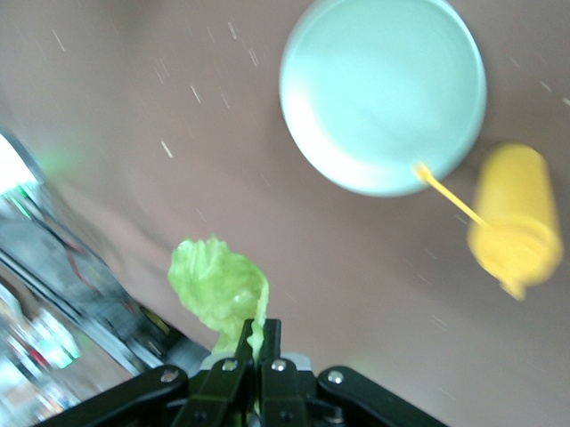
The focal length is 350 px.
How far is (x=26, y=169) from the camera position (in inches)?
32.67

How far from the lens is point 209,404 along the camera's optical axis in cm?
9.1

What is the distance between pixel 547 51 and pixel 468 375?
1.376 ft

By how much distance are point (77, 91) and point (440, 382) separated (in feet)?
2.53

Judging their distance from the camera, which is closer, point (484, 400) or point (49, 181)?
point (484, 400)

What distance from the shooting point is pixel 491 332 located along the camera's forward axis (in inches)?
16.95

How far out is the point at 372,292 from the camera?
49.7 cm

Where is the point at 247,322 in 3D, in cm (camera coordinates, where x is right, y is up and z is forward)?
(-1.8, -4.7, 15.2)

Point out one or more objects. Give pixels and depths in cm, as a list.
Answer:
- yellow squeeze bottle (517, 222): 22.0 cm
- mint-green plate (384, 89): 34.7 cm
- ruffled green lettuce leaf (219, 289): 16.5 cm

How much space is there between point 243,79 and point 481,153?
0.28 m

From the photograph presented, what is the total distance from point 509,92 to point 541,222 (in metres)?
0.14

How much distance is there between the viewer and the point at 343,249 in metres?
0.48

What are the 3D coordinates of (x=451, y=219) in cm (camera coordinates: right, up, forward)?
(18.3, -0.5, 38.4)

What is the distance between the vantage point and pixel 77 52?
0.55 metres

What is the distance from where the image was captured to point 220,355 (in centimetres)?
13.3

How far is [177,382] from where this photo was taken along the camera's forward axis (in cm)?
10.7

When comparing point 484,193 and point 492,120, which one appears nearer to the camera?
point 484,193

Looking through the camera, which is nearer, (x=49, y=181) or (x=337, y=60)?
(x=337, y=60)
